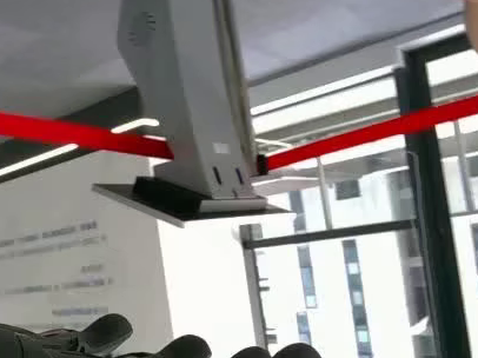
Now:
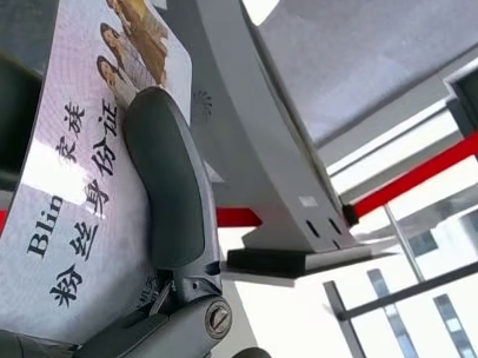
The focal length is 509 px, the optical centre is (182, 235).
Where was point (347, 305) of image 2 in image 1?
[255, 236]
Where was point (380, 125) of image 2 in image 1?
[331, 72]
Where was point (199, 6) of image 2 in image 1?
out of view
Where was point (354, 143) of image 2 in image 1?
[303, 84]
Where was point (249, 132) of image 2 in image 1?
[181, 69]
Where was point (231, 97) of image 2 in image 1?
[172, 29]
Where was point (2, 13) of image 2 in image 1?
out of view
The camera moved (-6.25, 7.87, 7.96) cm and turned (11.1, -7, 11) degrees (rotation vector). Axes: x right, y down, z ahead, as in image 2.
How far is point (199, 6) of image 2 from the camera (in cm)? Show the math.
Match in image 1: out of view, so can't triangulate
Depth by eye ≈ 131.1 cm
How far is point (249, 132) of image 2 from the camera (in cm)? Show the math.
Match in image 1: (181, 69)
Lens distortion: small
With the camera's turn undone = (181, 69) rotated by (-11.1, 7, -11) degrees = (221, 169)
Disparity in y = 169 - 132 = 37 px
Pixels from centre = 169 - 235 = -66 px
Depth = (focal length * move down - pixels from centre * move ahead) / disparity = (509 * 7.87 - (-66) * 7.96) / 37 = (4005.83 - (-525.36)) / 37 = 4531.19 / 37 = 122.5 cm
